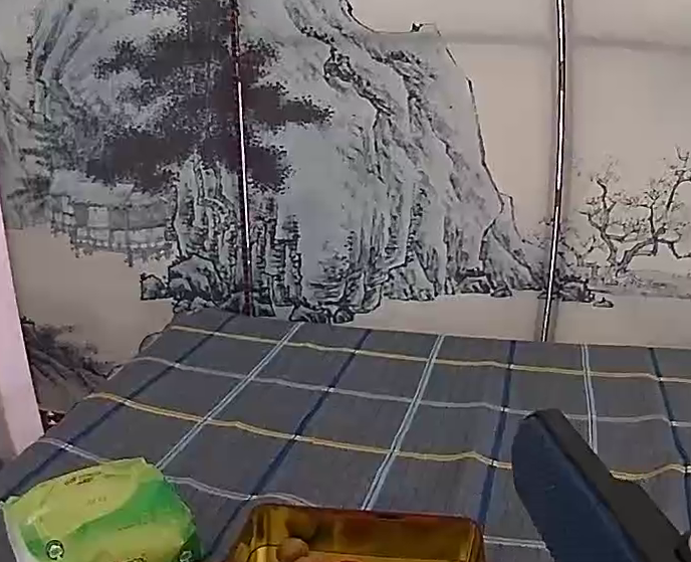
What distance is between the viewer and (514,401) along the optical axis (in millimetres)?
695

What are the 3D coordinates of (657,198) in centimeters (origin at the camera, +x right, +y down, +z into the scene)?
(48.8, -11.7, 86.8)

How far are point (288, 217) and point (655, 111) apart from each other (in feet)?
1.972

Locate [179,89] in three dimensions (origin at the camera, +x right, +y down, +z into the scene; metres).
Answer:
(-0.258, -0.301, 0.918)

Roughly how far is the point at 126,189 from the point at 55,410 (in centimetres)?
53.2

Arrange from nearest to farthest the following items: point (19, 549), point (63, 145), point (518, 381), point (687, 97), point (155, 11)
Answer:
1. point (19, 549)
2. point (518, 381)
3. point (687, 97)
4. point (155, 11)
5. point (63, 145)

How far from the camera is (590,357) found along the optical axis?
79.6cm

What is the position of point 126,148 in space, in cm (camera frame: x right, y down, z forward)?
(-36.1, -21.9, 96.2)

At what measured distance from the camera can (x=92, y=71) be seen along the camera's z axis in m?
0.923

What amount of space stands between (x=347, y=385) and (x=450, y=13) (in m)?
0.543

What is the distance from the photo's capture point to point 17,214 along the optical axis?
1036 mm

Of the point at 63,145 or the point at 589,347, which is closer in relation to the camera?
the point at 589,347

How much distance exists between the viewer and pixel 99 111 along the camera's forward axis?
37.20 inches

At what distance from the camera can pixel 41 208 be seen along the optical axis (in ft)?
3.362

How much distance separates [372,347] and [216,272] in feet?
1.073

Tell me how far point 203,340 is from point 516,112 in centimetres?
56.4

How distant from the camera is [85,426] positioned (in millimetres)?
617

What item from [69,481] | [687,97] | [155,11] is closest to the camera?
[69,481]

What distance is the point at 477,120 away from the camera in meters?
0.886

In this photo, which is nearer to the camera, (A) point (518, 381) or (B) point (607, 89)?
(A) point (518, 381)

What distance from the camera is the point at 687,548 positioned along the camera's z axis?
2.87 inches

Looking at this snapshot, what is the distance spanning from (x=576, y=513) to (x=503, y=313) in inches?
35.91
